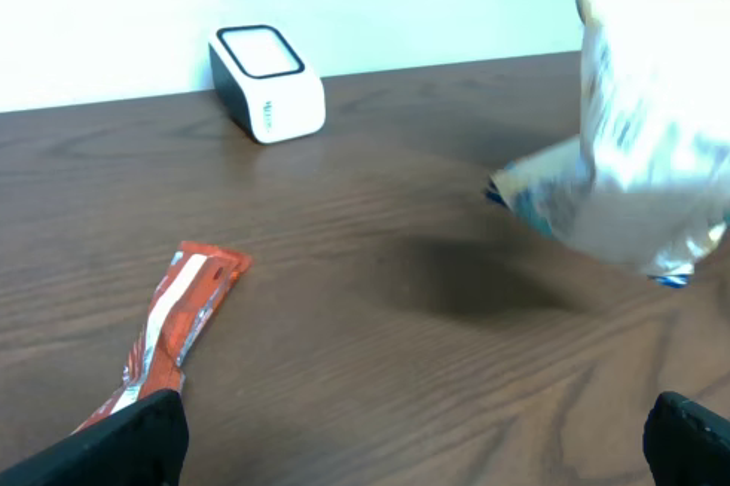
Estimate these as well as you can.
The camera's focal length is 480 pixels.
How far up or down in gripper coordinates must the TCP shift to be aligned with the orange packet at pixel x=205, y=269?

9.9 centimeters down

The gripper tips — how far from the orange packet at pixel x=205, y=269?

~30.2 centimeters

